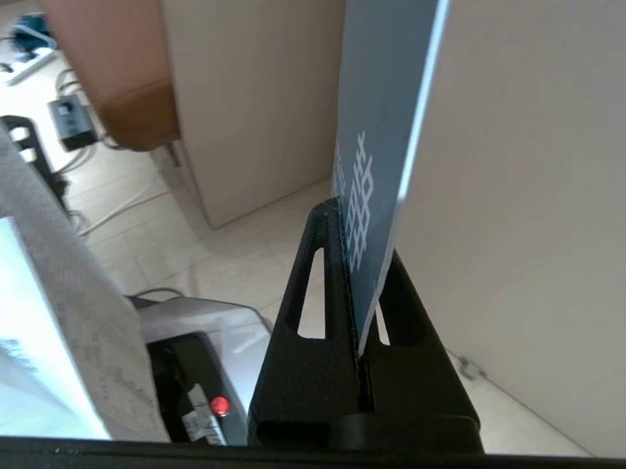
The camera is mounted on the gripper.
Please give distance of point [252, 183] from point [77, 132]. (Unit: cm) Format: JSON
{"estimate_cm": 65.4}
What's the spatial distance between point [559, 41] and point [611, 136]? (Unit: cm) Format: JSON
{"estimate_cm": 10.0}
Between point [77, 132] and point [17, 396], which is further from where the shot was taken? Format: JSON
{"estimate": "point [77, 132]"}
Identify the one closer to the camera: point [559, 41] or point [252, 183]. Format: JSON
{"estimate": "point [559, 41]"}
